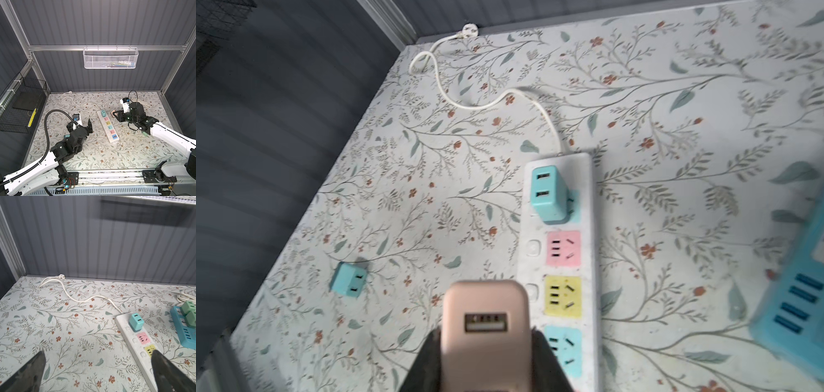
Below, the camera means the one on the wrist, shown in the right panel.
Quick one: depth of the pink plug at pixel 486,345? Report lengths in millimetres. 78 millimetres or so.
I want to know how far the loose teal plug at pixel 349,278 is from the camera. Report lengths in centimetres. Maybe 40.3 centimetres.
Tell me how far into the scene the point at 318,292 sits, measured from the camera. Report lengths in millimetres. Estimated at 456 millimetres.
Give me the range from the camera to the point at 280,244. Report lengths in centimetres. Looks like 58.2 centimetres.
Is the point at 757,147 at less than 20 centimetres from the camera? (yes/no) no
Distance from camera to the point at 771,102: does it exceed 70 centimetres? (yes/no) no
